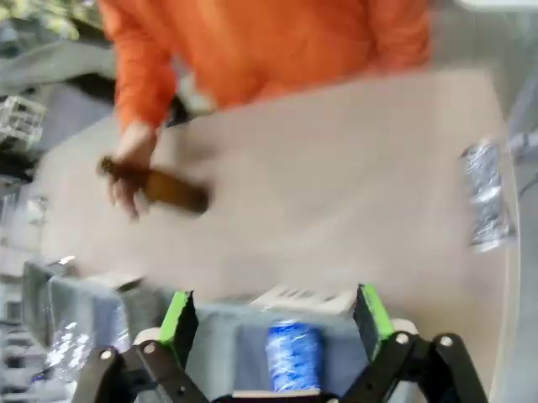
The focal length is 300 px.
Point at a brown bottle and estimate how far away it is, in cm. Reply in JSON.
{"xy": [161, 186], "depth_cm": 41.2}
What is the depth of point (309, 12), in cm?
33.8
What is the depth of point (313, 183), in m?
0.414
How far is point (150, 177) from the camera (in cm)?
39.7
